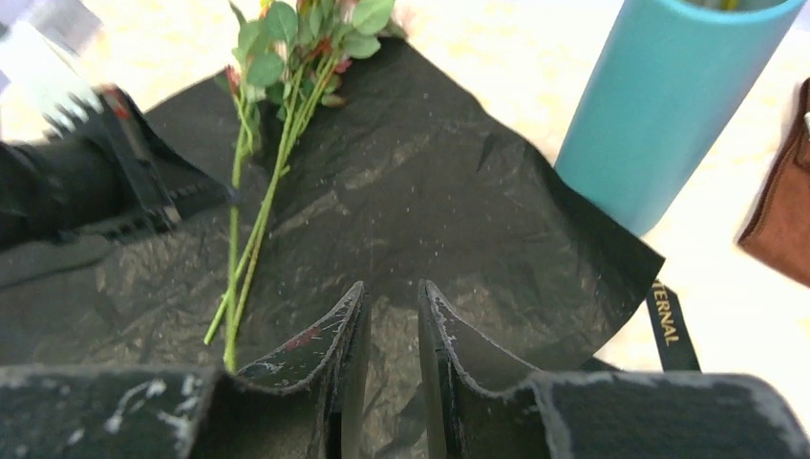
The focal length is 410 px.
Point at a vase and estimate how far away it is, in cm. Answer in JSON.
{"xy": [687, 52], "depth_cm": 19.4}
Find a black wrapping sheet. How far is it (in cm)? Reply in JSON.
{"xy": [423, 196], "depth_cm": 40.7}
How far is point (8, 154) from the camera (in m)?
0.220
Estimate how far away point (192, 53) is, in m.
0.552
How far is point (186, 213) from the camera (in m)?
0.310
